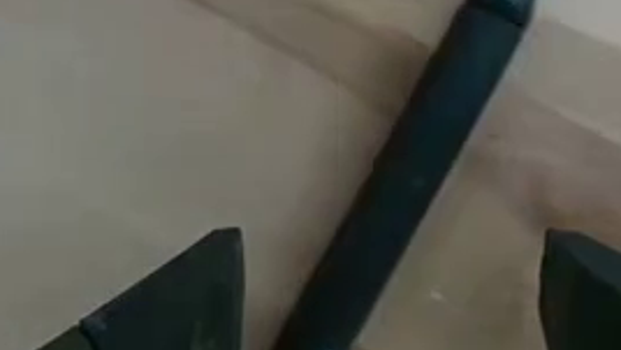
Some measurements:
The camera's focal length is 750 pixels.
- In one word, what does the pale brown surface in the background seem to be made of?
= Wood
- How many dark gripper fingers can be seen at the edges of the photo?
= Two
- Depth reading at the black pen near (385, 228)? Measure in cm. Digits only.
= 10.7
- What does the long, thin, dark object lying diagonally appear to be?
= A pen or marker
